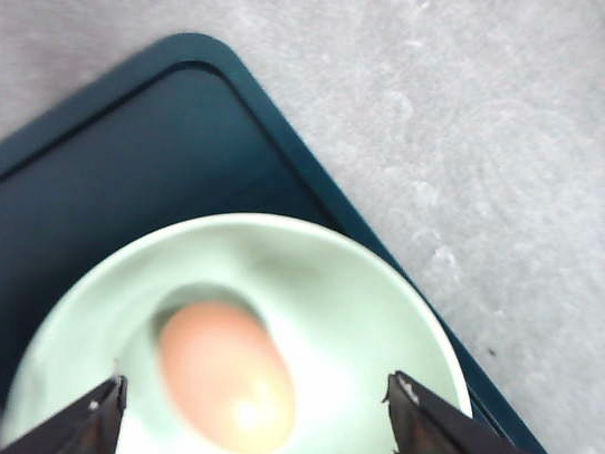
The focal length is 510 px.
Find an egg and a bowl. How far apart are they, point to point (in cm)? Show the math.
Egg: at (227, 376), depth ≈ 18.0 cm
Bowl: at (345, 322), depth ≈ 19.0 cm
Gap in the image plane ≈ 4.7 cm
Depth gap = 19.0 − 18.0 = 1.0 cm
Straight-line distance = √(gap in the image plane² + depth gap²) = √(4.7² + 1.0²) = 4.8 cm
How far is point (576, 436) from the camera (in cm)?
22.1
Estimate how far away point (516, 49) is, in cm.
24.3
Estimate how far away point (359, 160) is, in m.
0.229
